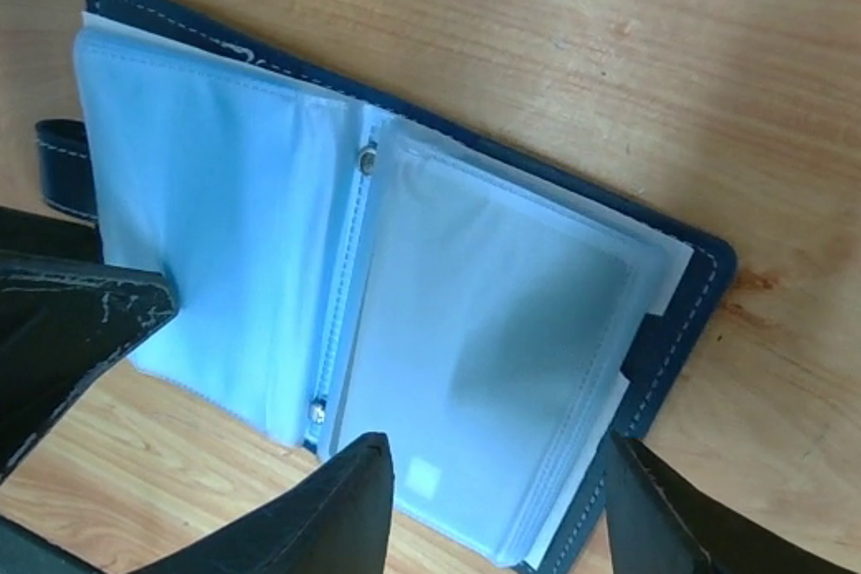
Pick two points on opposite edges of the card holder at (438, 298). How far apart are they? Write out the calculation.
Physical size ≈ 15.0 cm
Edges: (88, 132), (647, 423)
Apparent size = √((647 - 88)² + (423 - 132)²) = 630 px
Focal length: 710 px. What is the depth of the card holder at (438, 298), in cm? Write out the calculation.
Distance = focal length · physical size / apparent size = 710 · 15.0 / 630 = 16.9 cm
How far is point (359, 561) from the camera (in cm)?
11.7
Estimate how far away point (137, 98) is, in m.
0.162
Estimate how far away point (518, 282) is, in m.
0.152
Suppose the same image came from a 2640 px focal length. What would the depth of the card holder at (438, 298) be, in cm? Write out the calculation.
Distance = focal length · physical size / apparent size = 2640 · 15.0 / 630 = 62.9 cm
